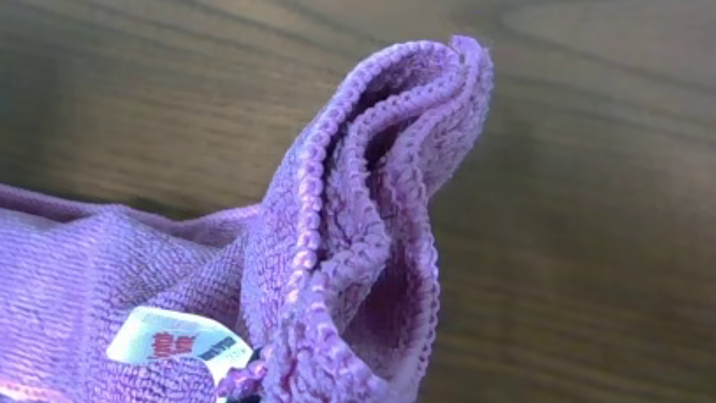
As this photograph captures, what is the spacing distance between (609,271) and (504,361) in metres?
0.056

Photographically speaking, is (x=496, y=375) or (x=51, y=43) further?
(x=51, y=43)

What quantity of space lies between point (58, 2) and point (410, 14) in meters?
0.168

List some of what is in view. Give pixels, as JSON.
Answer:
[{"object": "cloth", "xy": [377, 222]}, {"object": "white label", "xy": [173, 344]}]

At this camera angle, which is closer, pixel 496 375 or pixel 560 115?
pixel 496 375

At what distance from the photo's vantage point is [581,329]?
217 millimetres

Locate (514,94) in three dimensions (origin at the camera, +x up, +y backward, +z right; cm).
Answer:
(4.8, -26.0, 6.8)

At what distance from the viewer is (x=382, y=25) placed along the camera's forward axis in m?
0.269

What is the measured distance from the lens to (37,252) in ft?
0.589

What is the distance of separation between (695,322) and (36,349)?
0.229 metres

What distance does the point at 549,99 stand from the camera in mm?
260

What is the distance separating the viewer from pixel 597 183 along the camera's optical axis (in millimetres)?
244

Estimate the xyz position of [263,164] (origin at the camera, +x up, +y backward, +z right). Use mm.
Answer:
(15, -230, -39)

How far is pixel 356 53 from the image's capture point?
0.852 ft

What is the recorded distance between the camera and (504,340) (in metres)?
0.212

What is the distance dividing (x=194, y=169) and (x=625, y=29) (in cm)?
21.3

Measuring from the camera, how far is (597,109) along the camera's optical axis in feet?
0.855
